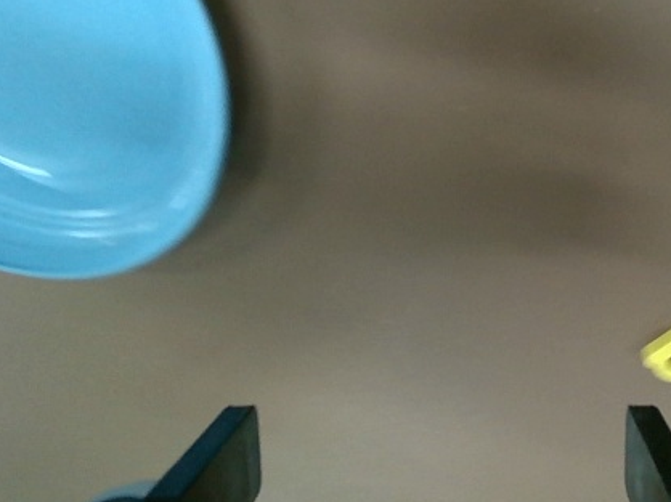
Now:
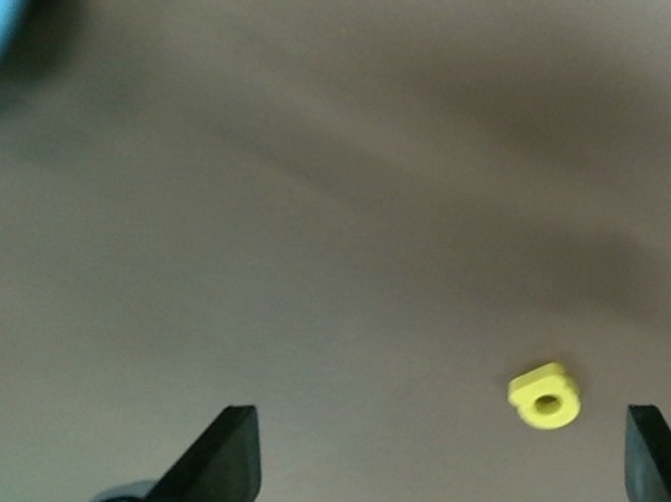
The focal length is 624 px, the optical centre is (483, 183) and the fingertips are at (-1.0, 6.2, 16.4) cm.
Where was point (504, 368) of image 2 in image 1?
[635, 338]
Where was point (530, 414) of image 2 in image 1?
[664, 372]
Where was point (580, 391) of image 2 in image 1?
out of view
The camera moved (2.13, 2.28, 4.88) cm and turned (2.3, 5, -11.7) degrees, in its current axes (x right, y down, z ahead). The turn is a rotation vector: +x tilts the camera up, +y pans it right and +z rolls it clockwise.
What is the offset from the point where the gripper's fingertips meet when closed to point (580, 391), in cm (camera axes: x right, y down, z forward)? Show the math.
Match in image 1: out of view, so can't triangulate
Depth by eye ≈ 25.3 cm
Right of the camera = (x - centre x) * depth / focal length = (580 - 483) * 25.3 / 624 = 3.9 cm
Down from the camera = (y - centre y) * depth / focal length = (391 - 183) * 25.3 / 624 = 8.4 cm
Offset = (right, down, depth) - fingertips = (3.9, 8.4, 25.3) - (-1.0, 6.2, 16.4) = (4.9, 2.2, 8.9) cm
Would closing now pinch that exact spot? no
